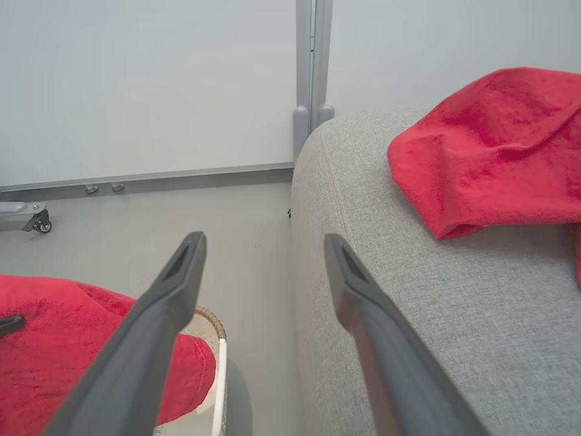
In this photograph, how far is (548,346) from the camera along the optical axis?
0.17m

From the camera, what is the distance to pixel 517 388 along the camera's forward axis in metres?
0.16

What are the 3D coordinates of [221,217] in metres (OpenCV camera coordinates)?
(-0.189, 0.000, 0.799)

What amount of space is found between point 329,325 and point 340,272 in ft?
0.55

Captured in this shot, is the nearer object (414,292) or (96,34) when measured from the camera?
(414,292)

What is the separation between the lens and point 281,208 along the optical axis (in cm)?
82.3

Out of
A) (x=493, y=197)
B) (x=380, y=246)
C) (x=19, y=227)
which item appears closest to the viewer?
(x=493, y=197)

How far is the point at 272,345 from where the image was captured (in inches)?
20.99

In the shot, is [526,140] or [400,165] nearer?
[526,140]

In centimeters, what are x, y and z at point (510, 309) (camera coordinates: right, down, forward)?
(13.3, 5.6, 19.1)

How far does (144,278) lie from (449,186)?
632 millimetres

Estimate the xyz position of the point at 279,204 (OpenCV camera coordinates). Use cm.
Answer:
(-3.1, -3.5, 83.5)

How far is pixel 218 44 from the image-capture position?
25.71 inches

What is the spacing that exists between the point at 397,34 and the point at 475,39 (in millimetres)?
185

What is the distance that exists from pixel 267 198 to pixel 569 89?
2.282ft

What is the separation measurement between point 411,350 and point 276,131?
2.577ft

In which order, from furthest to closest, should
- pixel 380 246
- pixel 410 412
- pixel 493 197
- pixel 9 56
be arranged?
pixel 9 56, pixel 380 246, pixel 493 197, pixel 410 412

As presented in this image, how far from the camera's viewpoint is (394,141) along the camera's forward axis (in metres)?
0.29

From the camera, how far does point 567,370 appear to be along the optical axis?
16.4 cm

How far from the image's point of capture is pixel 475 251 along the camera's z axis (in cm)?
22.3

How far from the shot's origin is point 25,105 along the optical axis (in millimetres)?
668

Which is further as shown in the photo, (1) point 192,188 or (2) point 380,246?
(1) point 192,188

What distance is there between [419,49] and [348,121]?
435mm
